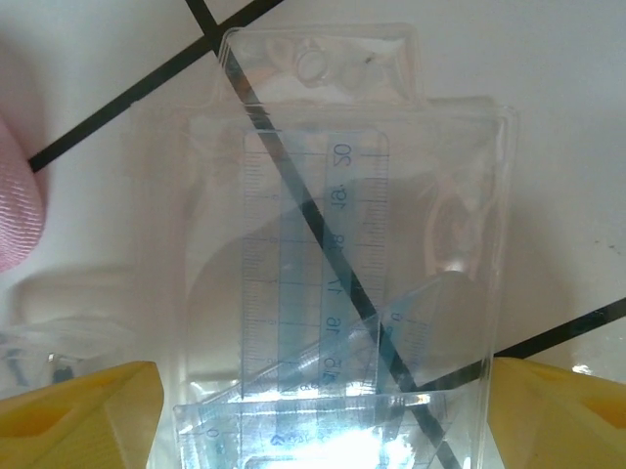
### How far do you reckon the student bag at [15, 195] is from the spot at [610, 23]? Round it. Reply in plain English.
The vector from the student bag at [15, 195] to the spot at [610, 23] has a length of 6 in.

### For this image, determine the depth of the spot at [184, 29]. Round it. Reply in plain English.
The scene depth at the spot at [184, 29] is 4 in.

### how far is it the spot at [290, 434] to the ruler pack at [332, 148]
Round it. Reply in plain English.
In the real scene, the spot at [290, 434] and the ruler pack at [332, 148] are separated by 3 in, point to point.

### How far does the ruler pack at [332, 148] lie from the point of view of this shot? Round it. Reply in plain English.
The ruler pack at [332, 148] is at a depth of 4 in.

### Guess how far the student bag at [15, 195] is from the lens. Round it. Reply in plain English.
Seen from the camera, the student bag at [15, 195] lies at a depth of 4 in.

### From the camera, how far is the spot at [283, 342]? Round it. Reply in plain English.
Along the camera's viewing axis, the spot at [283, 342] is 4 in out.

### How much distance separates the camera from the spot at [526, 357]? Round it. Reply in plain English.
Along the camera's viewing axis, the spot at [526, 357] is 4 in out.

